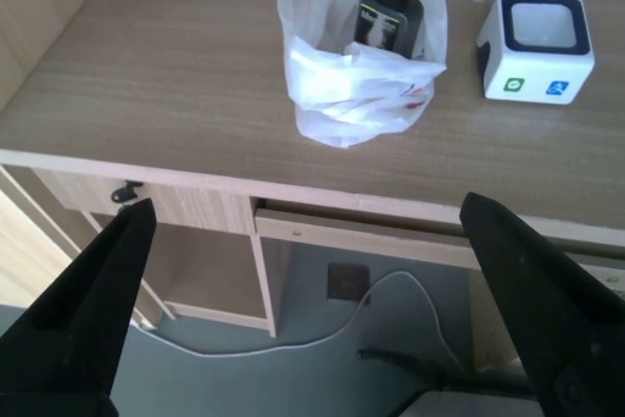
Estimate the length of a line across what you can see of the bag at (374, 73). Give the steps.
True size ≈ 14.3 cm
Edge pixels: (285, 73), (439, 73)
Size in pixels = 439 - 285 = 154 px
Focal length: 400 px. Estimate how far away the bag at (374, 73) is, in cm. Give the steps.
Depth = focal length * true size / size in pixels = 400 * 14.3 / 154 = 37.1 cm
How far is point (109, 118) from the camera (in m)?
0.439
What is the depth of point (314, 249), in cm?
105.9
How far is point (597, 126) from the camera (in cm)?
39.7
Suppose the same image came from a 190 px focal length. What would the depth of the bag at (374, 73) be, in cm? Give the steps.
Depth = focal length * true size / size in pixels = 190 * 14.3 / 154 = 17.6 cm
